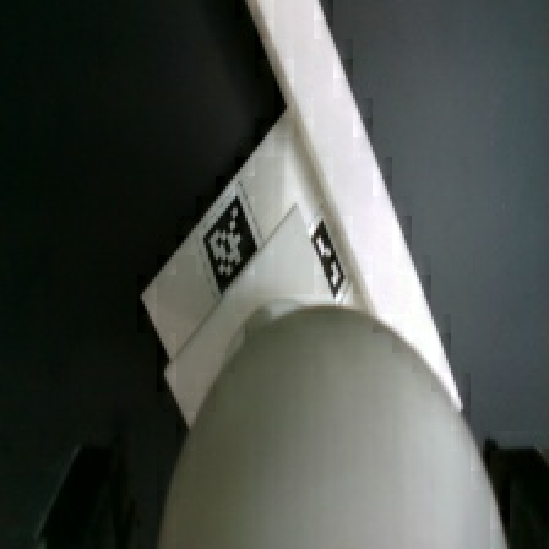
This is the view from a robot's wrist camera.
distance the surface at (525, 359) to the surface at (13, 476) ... 10.7 in
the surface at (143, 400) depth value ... 7.7 in
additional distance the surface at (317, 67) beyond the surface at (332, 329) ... 3.5 in
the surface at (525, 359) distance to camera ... 8.4 in
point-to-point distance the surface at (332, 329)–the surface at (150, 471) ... 6.3 in
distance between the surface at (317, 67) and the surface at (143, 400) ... 4.9 in
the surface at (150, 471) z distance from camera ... 7.8 in
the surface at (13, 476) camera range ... 7.6 in
